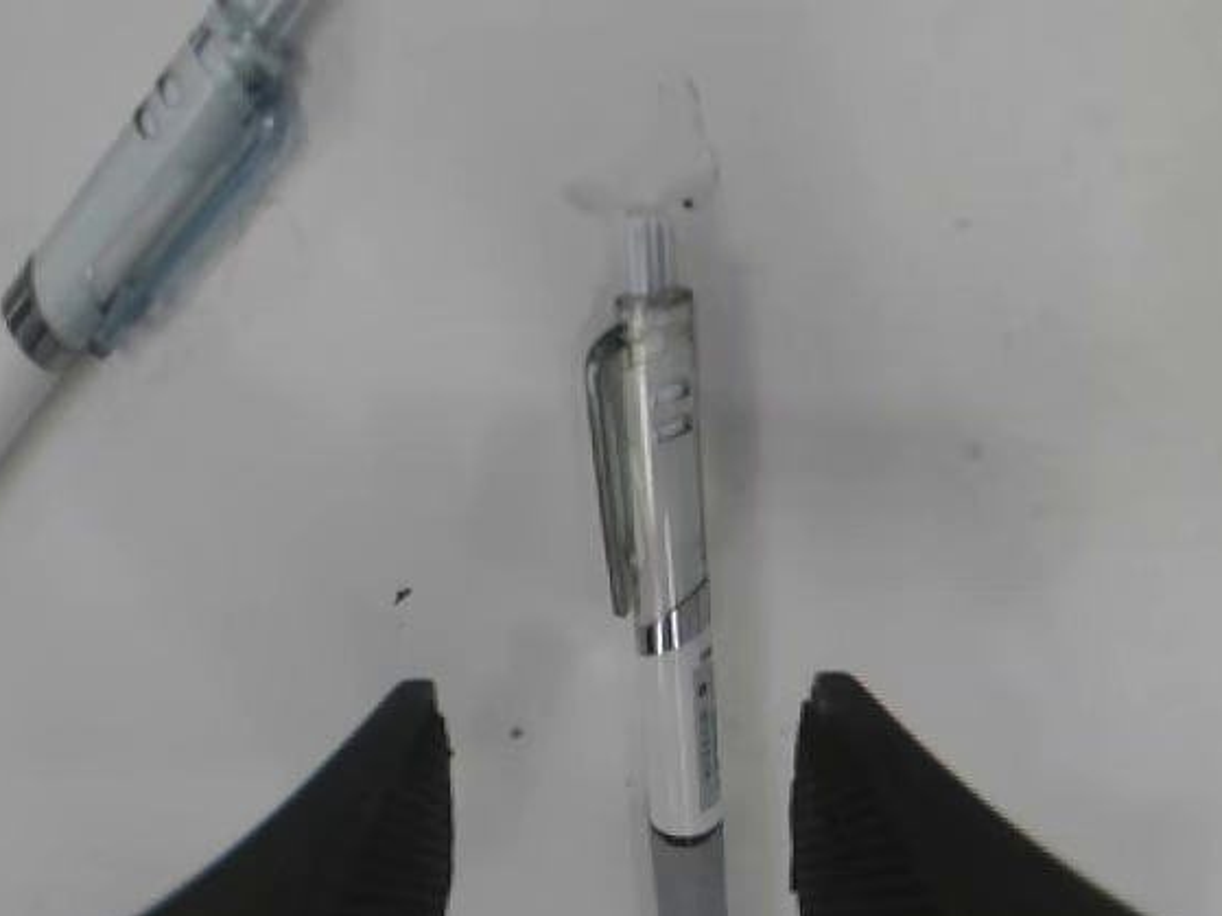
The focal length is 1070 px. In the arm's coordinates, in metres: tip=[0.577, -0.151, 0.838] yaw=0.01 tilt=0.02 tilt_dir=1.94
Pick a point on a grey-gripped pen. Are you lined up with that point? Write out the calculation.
Grey-gripped pen: at (672, 722)
Where the gripper would land: (614, 556)
Offset right in the image ≈ 0.009 m
Offset up in the image ≈ -0.027 m
Image right, in the arm's axes = (cos(yaw), sin(yaw)) = (cos(0.01), sin(0.01)) = (1.000, 0.010)
Image up, in the arm's axes = (-sin(yaw), cos(yaw)) = (-0.010, 1.000)
Move = offset right × image right + offset up × image up = 0.009 × (1.000, 0.010) + (-0.027) × (-0.010, 1.000) = (0.009, -0.027) m
New position = tip + move = (0.577, -0.151) + (0.009, -0.027) = (0.586, -0.178) m
Distance to move = √(0.009² + (-0.027)²) = 0.028 m
Lined up (within 0.02 m)? 0.028 ≥ 0.02, so no
